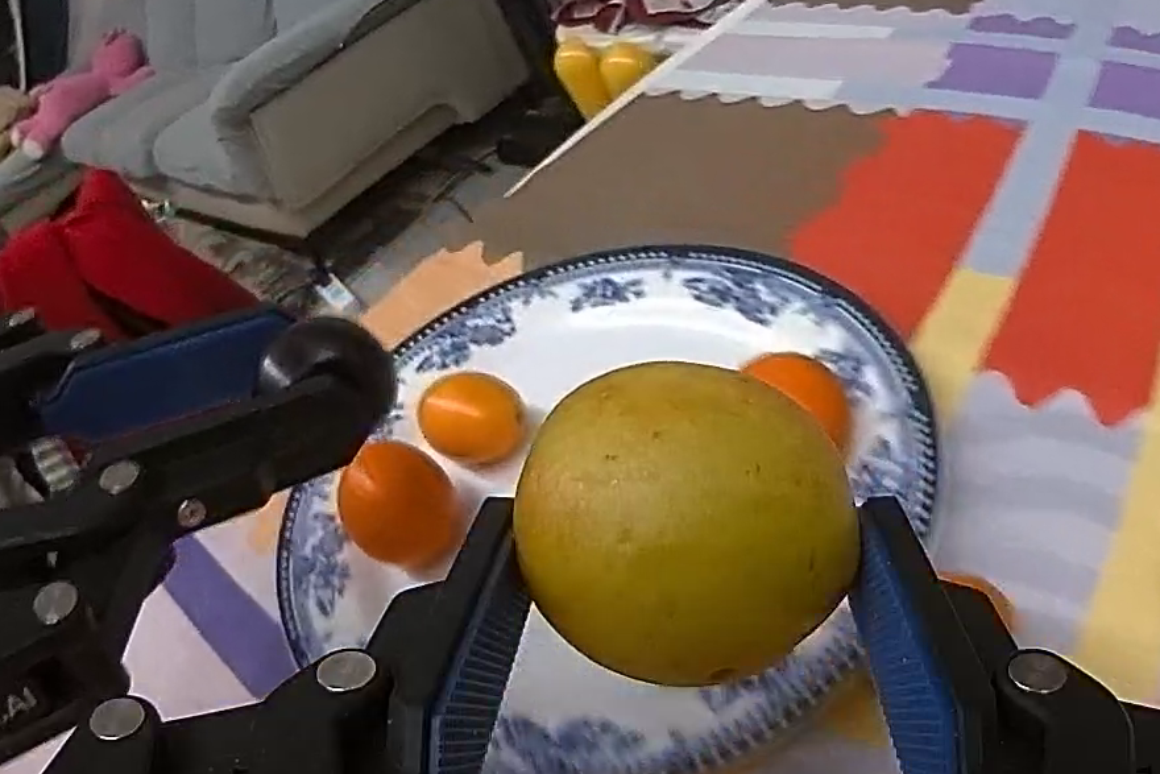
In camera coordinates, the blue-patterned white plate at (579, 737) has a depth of 7 in.
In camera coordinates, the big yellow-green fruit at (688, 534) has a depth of 4 in.
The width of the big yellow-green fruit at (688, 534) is 2 in.
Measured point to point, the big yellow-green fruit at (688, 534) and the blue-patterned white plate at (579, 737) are 5 in apart.
